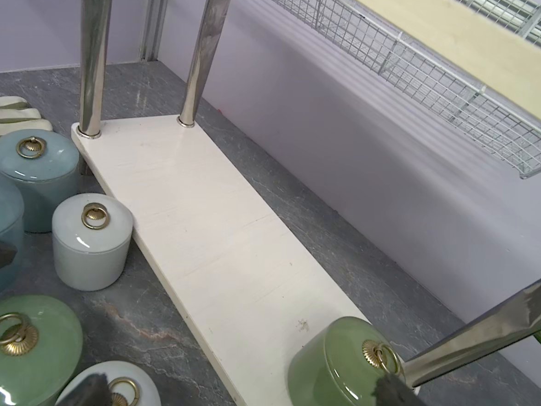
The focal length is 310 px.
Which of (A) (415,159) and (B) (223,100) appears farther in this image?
(B) (223,100)

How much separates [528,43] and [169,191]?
361mm

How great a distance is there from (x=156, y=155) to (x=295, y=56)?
0.342 m

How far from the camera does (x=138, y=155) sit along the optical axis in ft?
1.362

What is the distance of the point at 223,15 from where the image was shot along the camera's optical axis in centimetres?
38.6

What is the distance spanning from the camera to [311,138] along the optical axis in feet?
2.133

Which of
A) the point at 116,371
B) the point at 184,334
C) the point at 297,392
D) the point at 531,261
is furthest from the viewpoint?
the point at 531,261

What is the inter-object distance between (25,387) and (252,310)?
20.8 cm

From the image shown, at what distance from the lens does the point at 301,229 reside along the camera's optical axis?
0.582 meters

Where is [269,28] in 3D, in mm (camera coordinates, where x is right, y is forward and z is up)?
(-6, 622, 316)

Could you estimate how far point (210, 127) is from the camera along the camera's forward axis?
26.62 inches

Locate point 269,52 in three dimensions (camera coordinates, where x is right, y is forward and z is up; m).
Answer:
(-0.005, 0.637, 0.280)

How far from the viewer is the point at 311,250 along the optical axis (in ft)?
1.824

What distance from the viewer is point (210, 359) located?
11.21 inches

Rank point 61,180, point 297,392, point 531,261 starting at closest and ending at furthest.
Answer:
point 297,392
point 61,180
point 531,261

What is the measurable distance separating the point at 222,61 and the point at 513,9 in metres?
0.489

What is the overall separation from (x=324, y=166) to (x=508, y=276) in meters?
0.358

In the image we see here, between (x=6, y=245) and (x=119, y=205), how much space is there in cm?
12.6

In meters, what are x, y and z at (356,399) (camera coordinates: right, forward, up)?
(0.063, 0.233, -0.137)

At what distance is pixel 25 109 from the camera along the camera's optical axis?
1.472 feet

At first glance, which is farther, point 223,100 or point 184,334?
point 223,100

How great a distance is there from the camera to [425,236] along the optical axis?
1.994 ft

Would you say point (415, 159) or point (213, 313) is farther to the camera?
point (415, 159)
